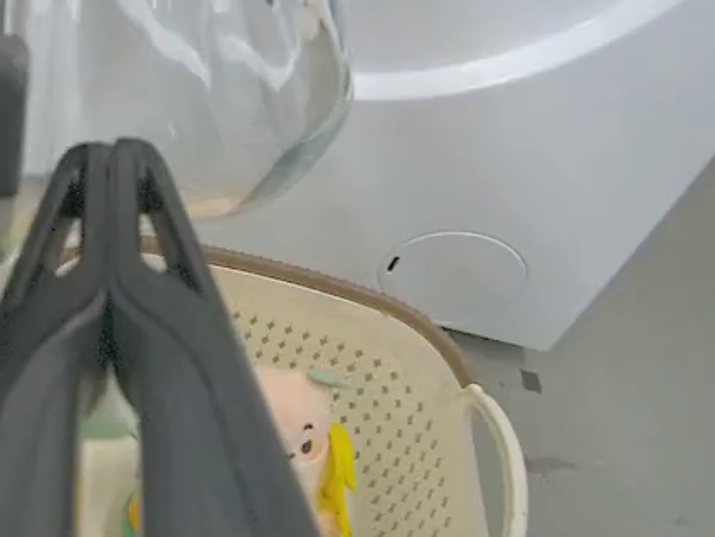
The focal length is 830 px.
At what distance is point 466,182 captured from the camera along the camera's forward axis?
0.64 m

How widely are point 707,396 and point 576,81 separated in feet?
1.35

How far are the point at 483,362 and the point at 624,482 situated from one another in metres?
0.14

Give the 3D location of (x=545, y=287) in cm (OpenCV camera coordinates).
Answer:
(14.3, 1.2, 72.7)

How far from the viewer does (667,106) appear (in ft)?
1.94

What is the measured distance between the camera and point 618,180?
642 millimetres

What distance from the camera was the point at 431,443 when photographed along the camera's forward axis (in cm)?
59.2

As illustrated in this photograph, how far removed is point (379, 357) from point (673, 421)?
346 mm

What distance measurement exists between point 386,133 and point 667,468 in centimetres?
39.1

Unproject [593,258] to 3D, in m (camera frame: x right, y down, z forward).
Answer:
(0.173, -0.011, 0.703)

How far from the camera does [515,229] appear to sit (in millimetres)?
679

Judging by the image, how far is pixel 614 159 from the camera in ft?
2.05

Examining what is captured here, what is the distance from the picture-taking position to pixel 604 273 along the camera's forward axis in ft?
2.35

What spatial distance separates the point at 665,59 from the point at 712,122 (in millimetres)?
64

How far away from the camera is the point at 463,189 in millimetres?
647

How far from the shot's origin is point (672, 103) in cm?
59.1

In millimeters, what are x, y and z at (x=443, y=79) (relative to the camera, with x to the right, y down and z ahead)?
(58, -128, 582)

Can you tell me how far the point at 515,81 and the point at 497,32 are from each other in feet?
0.11
